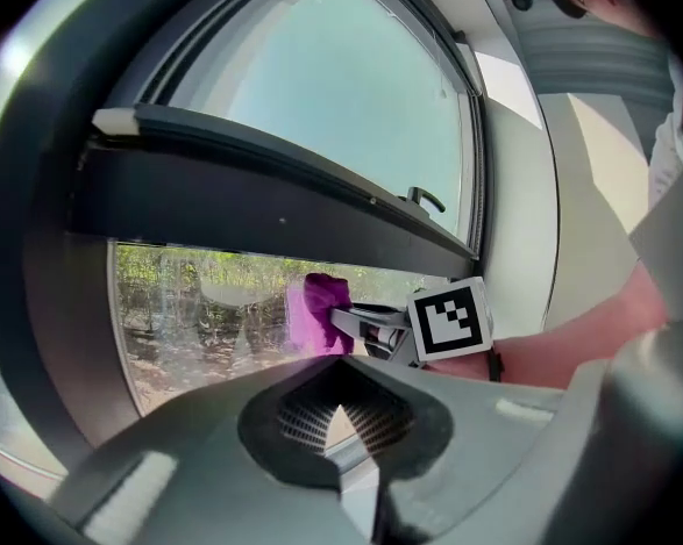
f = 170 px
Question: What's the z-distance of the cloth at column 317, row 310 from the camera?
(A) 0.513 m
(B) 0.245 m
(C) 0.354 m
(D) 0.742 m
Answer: (B) 0.245 m

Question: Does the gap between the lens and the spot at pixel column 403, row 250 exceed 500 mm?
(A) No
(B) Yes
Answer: (A) No

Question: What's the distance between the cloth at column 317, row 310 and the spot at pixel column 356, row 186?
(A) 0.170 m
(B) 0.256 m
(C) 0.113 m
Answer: (A) 0.170 m

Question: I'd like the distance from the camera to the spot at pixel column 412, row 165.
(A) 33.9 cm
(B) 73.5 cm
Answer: (A) 33.9 cm

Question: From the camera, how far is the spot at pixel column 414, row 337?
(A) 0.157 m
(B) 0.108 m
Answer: (A) 0.157 m

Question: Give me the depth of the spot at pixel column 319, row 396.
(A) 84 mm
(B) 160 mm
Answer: (A) 84 mm

